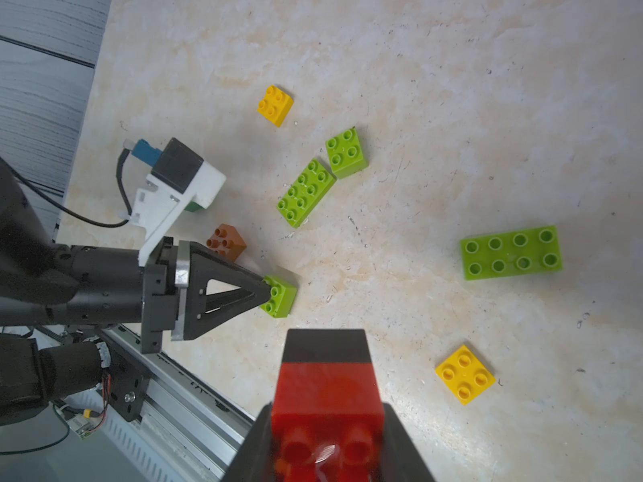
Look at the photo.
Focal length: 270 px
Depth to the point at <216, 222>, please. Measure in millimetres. 338mm
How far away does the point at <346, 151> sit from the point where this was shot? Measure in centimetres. 25.7cm
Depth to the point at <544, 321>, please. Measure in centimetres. 19.4cm
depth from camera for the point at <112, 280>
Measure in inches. 8.0in
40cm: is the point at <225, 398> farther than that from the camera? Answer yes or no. no
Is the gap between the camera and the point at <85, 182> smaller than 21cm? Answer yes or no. no
